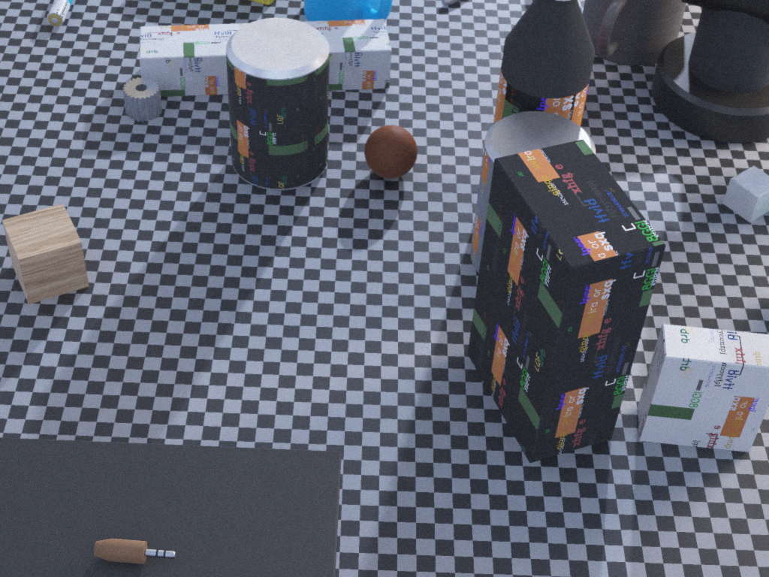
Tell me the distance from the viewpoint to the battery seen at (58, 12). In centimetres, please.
108.2
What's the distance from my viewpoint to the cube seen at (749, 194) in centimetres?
93.6
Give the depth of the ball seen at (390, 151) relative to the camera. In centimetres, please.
93.8
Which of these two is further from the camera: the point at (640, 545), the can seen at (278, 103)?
can seen at (278, 103)
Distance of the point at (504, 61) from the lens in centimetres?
86.2
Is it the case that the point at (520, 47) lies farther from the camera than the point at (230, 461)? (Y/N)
Y
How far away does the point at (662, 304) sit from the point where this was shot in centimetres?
88.4
